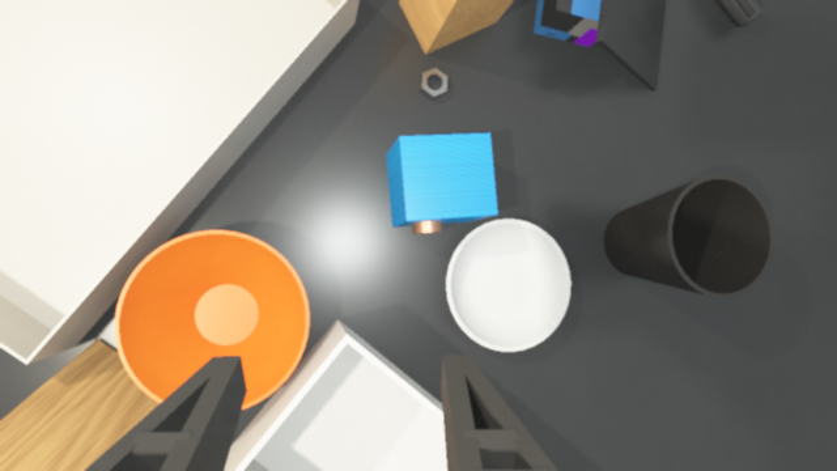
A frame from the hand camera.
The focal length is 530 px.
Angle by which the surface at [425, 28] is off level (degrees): 90 deg
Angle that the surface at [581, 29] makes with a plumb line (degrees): 0 deg
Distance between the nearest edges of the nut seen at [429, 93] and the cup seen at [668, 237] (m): 0.17 m
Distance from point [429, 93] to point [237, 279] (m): 0.19 m
